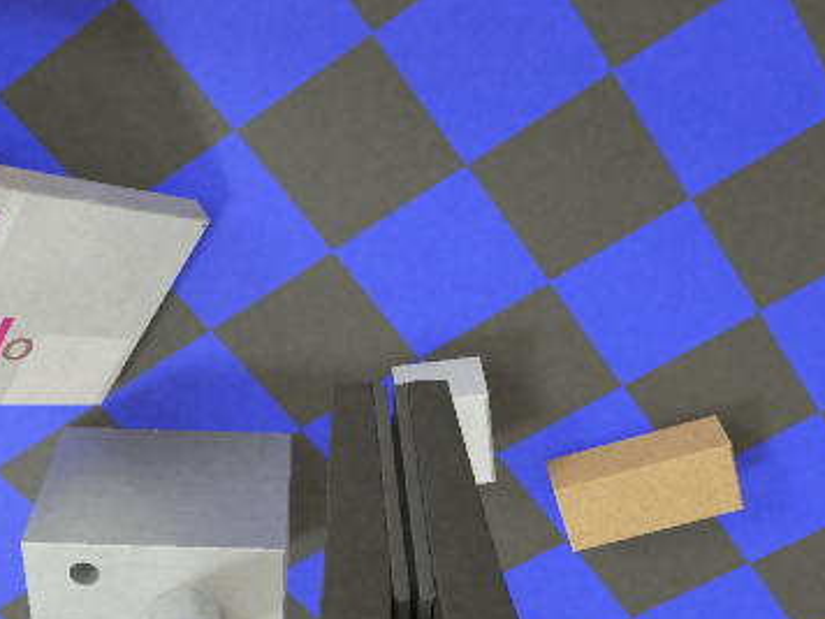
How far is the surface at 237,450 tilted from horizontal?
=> 90 degrees
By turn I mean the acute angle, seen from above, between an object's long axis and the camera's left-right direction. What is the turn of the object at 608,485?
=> 17 degrees
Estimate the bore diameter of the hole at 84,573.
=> 0.3 inches
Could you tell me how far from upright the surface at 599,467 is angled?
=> 2 degrees
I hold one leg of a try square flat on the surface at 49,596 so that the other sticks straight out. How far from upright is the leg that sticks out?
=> 0 degrees
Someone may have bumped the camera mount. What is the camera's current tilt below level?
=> 59 degrees
